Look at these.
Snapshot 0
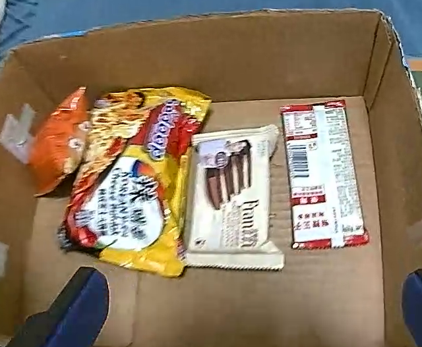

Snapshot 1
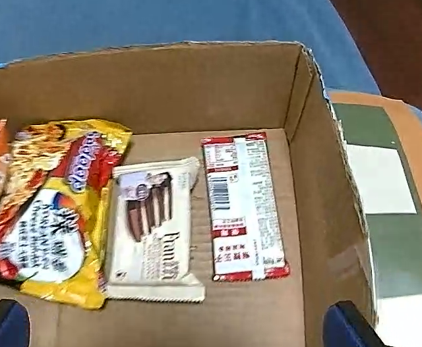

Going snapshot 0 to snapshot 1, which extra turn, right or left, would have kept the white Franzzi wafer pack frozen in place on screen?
Left
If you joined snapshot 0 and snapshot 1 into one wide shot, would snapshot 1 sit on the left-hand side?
No
